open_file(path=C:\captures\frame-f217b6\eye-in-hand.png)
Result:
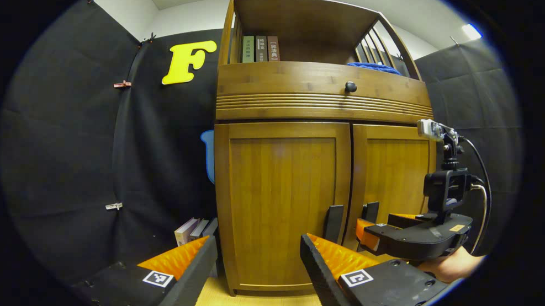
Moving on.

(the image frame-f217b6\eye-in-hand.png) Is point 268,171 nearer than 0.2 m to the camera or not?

Nope.

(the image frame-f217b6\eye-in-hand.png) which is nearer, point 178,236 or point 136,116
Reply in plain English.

Point 178,236 is the nearer one.

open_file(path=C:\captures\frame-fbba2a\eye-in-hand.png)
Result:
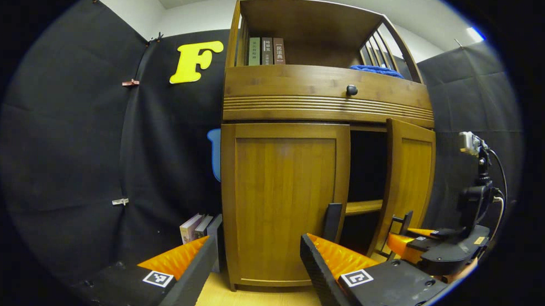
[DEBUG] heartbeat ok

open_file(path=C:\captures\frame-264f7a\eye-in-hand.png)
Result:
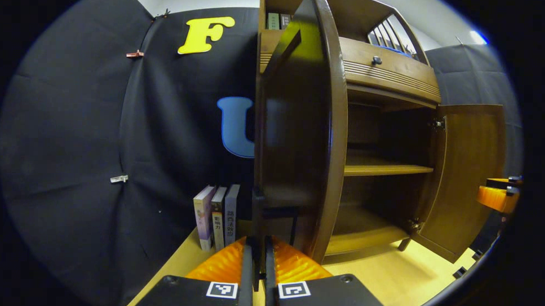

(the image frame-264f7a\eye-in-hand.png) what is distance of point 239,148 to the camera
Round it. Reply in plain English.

Somewhere near 0.78 m.

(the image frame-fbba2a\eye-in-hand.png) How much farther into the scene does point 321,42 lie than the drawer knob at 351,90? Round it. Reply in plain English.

Approximately 0.38 m.

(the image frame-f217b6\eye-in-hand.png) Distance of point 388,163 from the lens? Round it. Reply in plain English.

Its depth is about 0.34 m.

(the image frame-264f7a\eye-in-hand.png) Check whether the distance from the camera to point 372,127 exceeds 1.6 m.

Nope.

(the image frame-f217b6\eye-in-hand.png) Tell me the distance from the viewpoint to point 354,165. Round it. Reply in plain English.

It's 0.35 m away.

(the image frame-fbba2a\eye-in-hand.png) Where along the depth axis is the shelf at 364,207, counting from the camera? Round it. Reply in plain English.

0.39 m from the camera.

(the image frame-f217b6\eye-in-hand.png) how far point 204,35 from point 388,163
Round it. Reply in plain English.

1.15 m or so.

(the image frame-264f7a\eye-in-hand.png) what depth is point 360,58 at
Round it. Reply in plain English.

Approximately 0.35 m.

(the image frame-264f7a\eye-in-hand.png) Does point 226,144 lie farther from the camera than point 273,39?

Yep.

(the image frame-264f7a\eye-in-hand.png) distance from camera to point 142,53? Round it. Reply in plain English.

Approximately 0.60 m.

